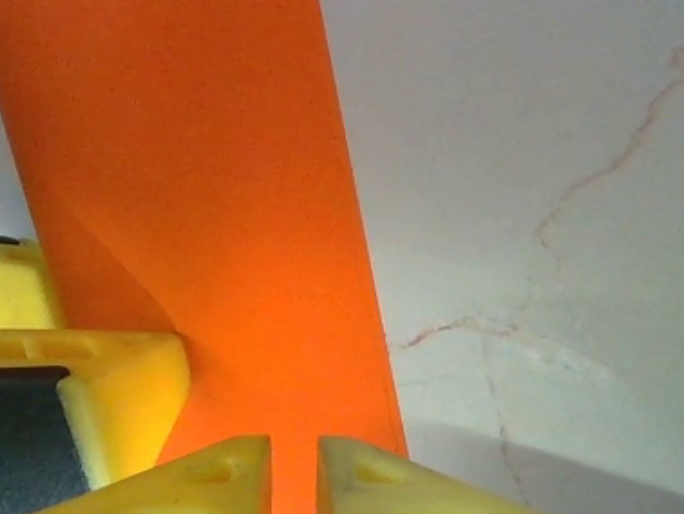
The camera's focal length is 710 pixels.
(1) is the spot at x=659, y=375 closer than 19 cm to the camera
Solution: Yes
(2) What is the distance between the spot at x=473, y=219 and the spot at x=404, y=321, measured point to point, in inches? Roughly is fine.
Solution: It's about 1 in.
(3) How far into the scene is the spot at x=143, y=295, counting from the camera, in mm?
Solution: I'd estimate 169 mm.
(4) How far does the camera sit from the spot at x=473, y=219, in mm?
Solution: 104 mm from the camera.
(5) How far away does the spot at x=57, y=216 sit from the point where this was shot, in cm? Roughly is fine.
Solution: 18 cm, roughly.
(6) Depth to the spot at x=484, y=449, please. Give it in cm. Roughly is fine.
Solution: Close to 12 cm.
